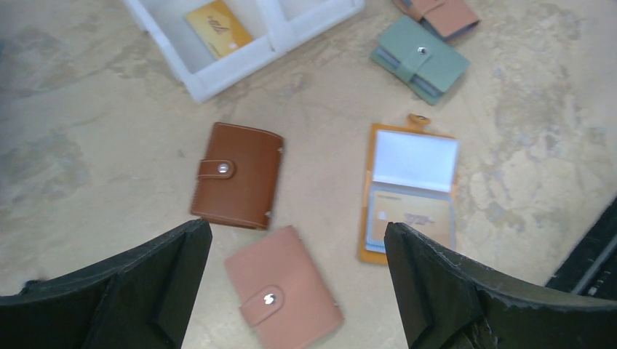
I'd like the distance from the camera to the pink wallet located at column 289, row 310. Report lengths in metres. 0.289 m
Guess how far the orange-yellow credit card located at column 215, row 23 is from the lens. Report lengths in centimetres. 40.1 cm
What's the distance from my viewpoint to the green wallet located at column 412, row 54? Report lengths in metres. 0.377 m
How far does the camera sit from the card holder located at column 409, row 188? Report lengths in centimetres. 35.0 cm
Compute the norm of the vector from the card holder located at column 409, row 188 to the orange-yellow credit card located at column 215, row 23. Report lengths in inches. 12.6 in
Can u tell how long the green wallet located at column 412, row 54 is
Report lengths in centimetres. 10.5 cm
